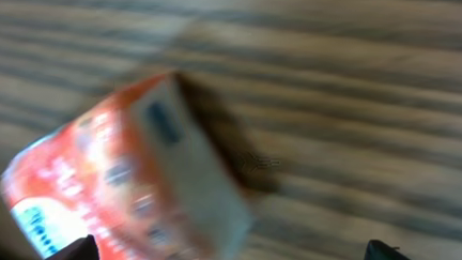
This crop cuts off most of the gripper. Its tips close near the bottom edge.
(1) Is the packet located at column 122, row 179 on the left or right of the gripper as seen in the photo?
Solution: left
